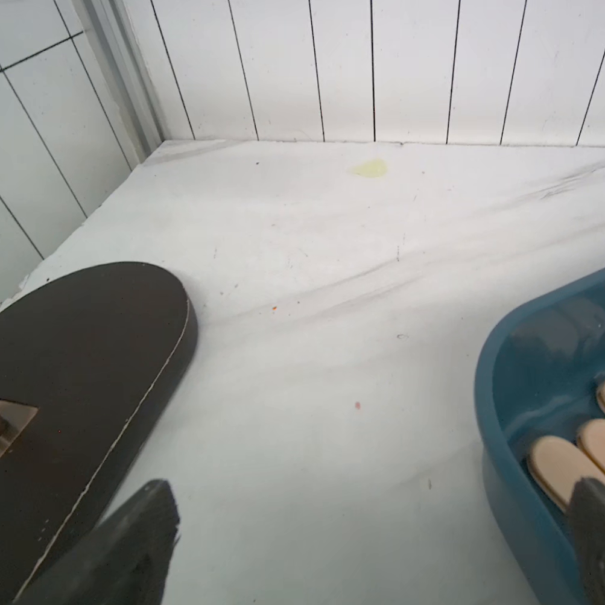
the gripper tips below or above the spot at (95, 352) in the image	below
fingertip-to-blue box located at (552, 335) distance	4.1 inches
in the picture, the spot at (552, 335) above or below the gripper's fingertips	above
